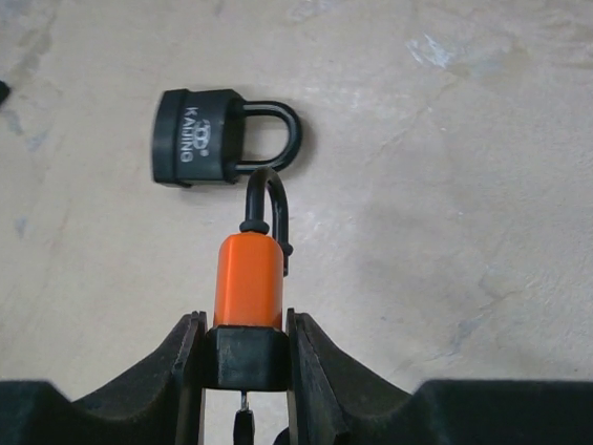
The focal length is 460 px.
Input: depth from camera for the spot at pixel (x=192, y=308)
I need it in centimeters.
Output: Around 27 centimeters.
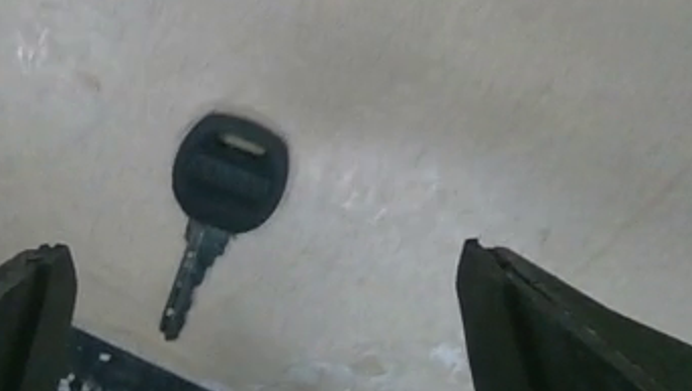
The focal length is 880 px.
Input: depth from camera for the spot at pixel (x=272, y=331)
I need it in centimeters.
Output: Around 23 centimeters.
